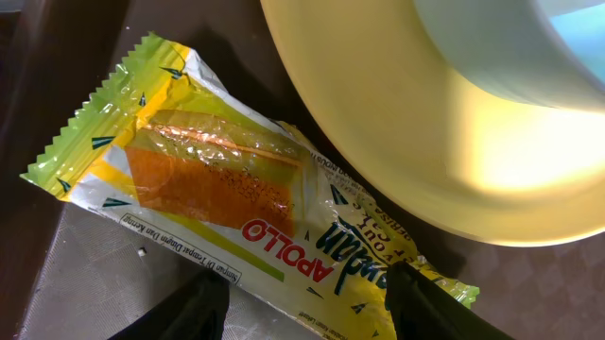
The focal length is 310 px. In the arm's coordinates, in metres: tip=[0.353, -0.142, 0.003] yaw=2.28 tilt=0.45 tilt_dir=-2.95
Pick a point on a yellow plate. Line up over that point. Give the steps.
Yellow plate: at (486, 161)
Spot straight below the gripper: (301, 278)
Gap right in the image ≈ 0.069 m
Gap up in the image ≈ 0.036 m
Image right, in the arm's axes = (cos(yaw), sin(yaw)) = (cos(2.28), sin(2.28)) = (-0.651, 0.759)
Image up, in the arm's axes = (-sin(yaw), cos(yaw)) = (-0.759, -0.651)
Move = gap right · image right + gap up · image up = 0.069 · (-0.651, 0.759) + 0.036 · (-0.759, -0.651) = (-0.072, 0.029) m
Target = tip + move = (0.353, -0.142) + (-0.072, 0.029) = (0.281, -0.113) m
Distance to move = √((-0.072)² + 0.029²) = 0.078 m
Lined up to begin with (within 0.02 m)? 0.078 ≥ 0.02, so no
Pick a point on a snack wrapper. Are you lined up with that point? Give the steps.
Snack wrapper: at (209, 176)
Spot straight below the gripper: (301, 278)
Gap right in the image ≈ -0.027 m
Gap up in the image ≈ 0.033 m
Image right, in the arm's axes = (cos(yaw), sin(yaw)) = (cos(2.28), sin(2.28)) = (-0.651, 0.759)
Image up, in the arm's axes = (-sin(yaw), cos(yaw)) = (-0.759, -0.651)
Move = gap right · image right + gap up · image up = -0.027 · (-0.651, 0.759) + 0.033 · (-0.759, -0.651) = (-0.007, -0.042) m
Target = tip + move = (0.353, -0.142) + (-0.007, -0.042) = (0.346, -0.184) m
Distance to move = √((-0.007)² + (-0.042)²) = 0.043 m
Lined up (within 0.02 m)? 0.043 ≥ 0.02, so no
